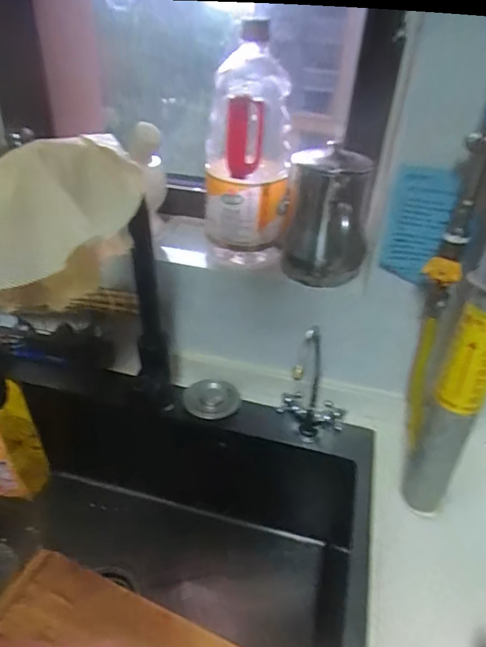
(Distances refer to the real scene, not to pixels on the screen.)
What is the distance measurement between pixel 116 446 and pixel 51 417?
0.361 ft

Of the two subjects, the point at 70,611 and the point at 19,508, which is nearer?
the point at 70,611

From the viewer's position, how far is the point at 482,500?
60.5 centimetres

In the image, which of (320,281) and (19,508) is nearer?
(320,281)

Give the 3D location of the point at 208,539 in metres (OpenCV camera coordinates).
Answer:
(-0.054, 0.335, 0.740)

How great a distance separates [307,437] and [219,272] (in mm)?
264

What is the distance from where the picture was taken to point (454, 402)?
48.5 cm

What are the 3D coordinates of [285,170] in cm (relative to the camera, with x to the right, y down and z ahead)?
(5.4, -19.3, 60.5)

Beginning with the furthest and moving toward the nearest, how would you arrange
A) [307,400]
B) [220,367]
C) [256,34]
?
[220,367]
[307,400]
[256,34]

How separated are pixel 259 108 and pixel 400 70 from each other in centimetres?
18.5

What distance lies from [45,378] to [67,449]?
5.69 inches

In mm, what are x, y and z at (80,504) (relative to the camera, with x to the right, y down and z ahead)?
(-262, 293, 771)

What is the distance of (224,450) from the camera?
70.3cm

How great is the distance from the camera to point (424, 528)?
1.918 feet

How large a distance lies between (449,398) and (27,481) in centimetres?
62.9

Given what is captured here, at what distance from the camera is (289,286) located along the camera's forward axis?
658mm

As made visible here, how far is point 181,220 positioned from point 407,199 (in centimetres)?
34.8

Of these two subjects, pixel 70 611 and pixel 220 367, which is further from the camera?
pixel 220 367

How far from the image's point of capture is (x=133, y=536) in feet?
2.44

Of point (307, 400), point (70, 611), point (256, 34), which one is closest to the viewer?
point (70, 611)

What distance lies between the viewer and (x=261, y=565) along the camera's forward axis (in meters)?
0.71

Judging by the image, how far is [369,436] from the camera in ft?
2.22

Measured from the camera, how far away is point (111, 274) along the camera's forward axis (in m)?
0.62
